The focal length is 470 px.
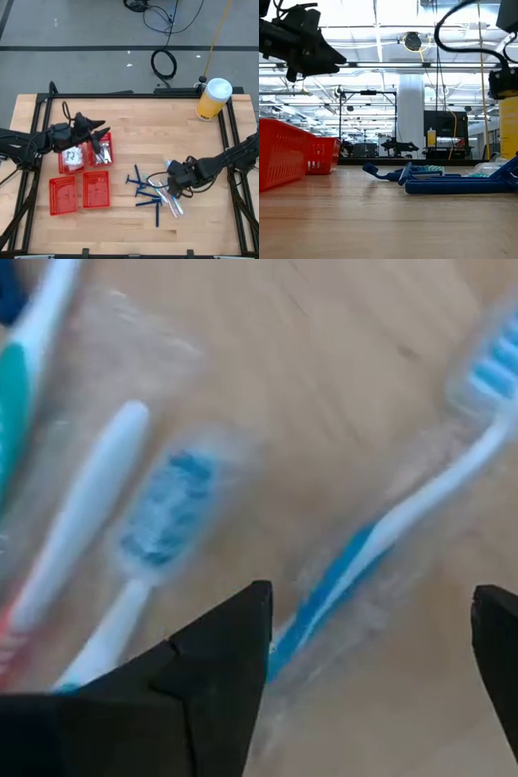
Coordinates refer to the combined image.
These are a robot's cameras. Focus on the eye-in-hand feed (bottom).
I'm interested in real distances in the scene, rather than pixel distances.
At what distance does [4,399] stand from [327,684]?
0.110 metres

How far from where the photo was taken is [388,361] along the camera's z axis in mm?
121

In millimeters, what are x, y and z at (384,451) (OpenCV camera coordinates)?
(34, -18, 122)

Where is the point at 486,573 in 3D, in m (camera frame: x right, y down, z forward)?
(0.062, 0.015, 0.120)

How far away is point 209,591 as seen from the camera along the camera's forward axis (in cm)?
12.8

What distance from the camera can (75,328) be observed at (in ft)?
0.423

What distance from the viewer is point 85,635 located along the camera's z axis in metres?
0.131

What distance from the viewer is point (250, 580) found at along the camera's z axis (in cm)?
12.7

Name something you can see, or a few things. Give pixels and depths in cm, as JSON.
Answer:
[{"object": "blue-and-white toothbrush", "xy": [436, 497], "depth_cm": 11.8}]

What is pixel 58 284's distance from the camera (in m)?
0.127

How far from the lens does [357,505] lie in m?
0.123

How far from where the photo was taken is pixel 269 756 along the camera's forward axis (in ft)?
0.418

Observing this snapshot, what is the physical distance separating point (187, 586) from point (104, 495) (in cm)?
3.1

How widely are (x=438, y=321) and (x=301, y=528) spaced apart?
0.219 ft

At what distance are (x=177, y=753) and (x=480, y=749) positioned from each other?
0.337ft
